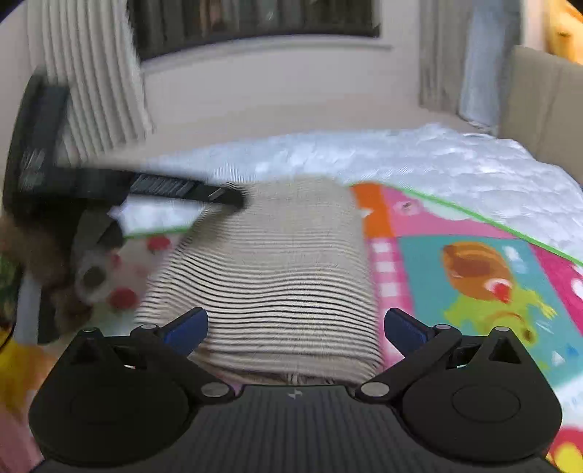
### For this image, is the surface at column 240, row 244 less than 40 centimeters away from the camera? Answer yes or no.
Yes.

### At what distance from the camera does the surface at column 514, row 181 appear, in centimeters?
36.6 centimeters.

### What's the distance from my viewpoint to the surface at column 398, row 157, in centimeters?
43.3 centimeters.

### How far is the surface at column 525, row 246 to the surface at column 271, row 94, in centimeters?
128.5 centimeters.

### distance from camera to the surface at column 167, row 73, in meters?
1.025 meters.

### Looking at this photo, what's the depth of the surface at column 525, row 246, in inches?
9.4 inches.

